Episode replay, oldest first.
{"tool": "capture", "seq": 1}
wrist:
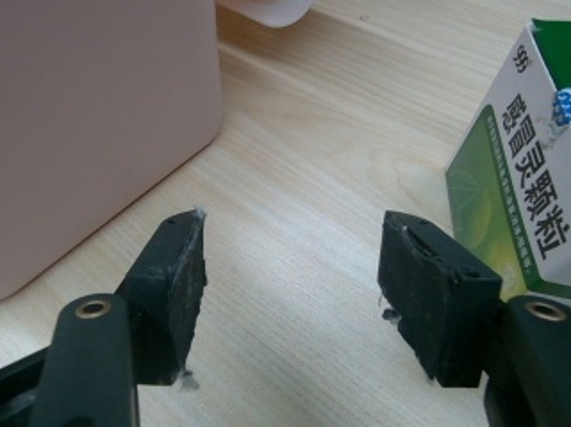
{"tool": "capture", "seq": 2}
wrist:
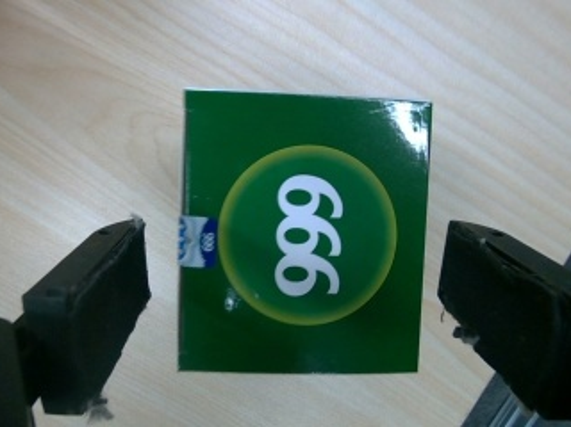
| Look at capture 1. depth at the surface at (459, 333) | 74 millimetres |
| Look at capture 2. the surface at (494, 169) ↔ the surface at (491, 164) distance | 3 millimetres |
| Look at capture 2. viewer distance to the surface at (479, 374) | 210 millimetres |
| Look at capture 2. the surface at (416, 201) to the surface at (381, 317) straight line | 37 millimetres |
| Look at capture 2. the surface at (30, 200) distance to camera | 179 millimetres |
